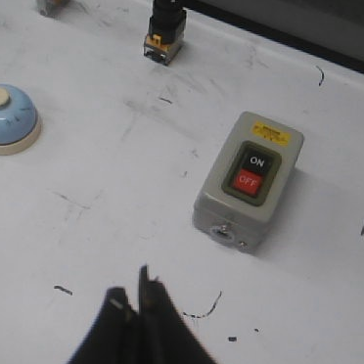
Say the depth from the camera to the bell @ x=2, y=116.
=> 39.1cm
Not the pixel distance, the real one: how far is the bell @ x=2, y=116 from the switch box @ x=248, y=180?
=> 20.7cm
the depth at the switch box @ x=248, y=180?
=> 36.8cm
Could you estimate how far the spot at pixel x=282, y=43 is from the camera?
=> 53.0cm
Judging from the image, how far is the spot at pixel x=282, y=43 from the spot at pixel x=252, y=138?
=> 18.4cm
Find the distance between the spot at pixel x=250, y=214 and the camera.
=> 35.6cm
